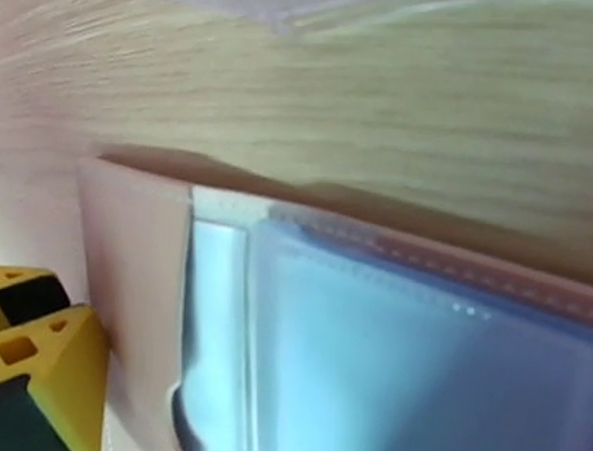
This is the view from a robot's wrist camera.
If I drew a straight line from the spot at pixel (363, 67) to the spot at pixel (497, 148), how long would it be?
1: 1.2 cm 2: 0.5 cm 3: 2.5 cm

3

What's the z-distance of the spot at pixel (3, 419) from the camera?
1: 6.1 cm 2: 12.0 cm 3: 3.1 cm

2

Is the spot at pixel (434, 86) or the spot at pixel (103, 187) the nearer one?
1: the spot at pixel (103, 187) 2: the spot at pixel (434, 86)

2

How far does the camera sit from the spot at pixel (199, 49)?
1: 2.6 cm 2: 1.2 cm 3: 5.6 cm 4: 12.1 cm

4

